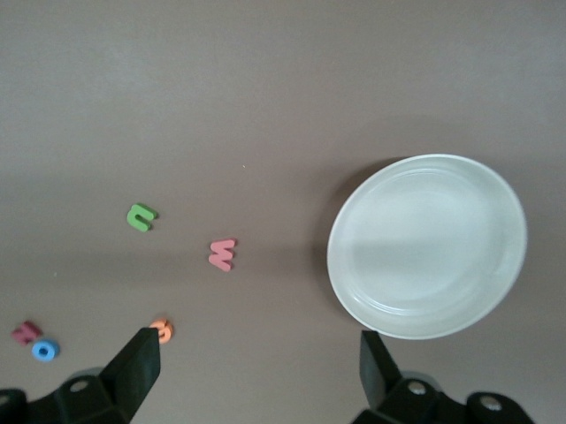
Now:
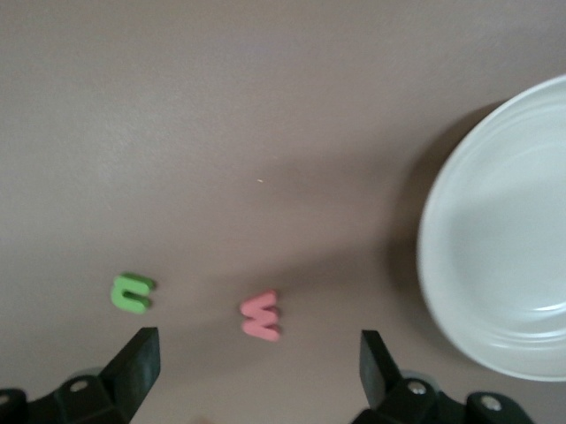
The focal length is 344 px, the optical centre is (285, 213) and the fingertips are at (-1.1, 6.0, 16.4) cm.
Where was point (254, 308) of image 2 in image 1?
[219, 247]
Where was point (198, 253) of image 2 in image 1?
[191, 202]
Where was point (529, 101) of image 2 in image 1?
[417, 162]
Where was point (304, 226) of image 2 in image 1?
[264, 202]
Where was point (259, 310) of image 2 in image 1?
[222, 249]
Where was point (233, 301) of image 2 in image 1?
[207, 238]
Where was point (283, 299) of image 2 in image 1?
[239, 246]
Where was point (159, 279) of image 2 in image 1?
[161, 212]
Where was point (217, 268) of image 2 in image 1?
[201, 214]
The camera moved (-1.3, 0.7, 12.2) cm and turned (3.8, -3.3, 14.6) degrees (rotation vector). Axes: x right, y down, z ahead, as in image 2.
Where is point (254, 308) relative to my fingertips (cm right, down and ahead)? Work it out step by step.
In image 1: (219, 247)
Lens distortion: small
With the camera's turn undone = (219, 247) rotated by (-3.8, 3.3, -14.6) degrees = (252, 283)
Shift in y = 283 - 308 = -25 px
Pixels from centre = 283 - 213 = 70 px
Depth = (focal length × move down - pixels from centre × move ahead) / shift = (344 × 0.7 - 70 × 12.2) / (-25) = (240.8 - 854) / (-25) = -613.2 / (-25) = 24.5 cm
Right of the camera = (x - centre x) × depth / focal length = (254 - 285) × 24.5 / 344 = -2.2 cm
Down from the camera = (y - centre y) × depth / focal length = (308 - 213) × 24.5 / 344 = 6.8 cm
From the fingertips = (right, down, depth) - fingertips = (-2.2, 6.8, 24.5) - (-1.1, 6.0, 16.4) = (-1.1, 0.8, 8.1) cm
Between the fingers? no
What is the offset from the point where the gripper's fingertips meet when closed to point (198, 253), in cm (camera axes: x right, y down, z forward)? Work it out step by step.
In image 1: (191, 202)
Lens distortion: small
With the camera's turn undone = (191, 202) rotated by (-3.8, 3.3, -14.6) degrees = (215, 246)
Shift in x = 215 - 198 = 17 px
Pixels from centre = 215 - 285 = -70 px
Depth = (focal length × move right - pixels from centre × move ahead) / shift = (344 × (-1.3) - (-70) × 12.2) / 17 = (-447.2 - (-854)) / 17 = 406.8 / 17 = 23.9 cm
Right of the camera = (x - centre x) × depth / focal length = (198 - 285) × 23.9 / 344 = -6.0 cm
Down from the camera = (y - centre y) × depth / focal length = (253 - 213) × 23.9 / 344 = 2.8 cm
From the fingertips = (right, down, depth) - fingertips = (-6.0, 2.8, 23.9) - (-1.1, 6.0, 16.4) = (-4.9, -3.2, 7.5) cm
Between the fingers? no
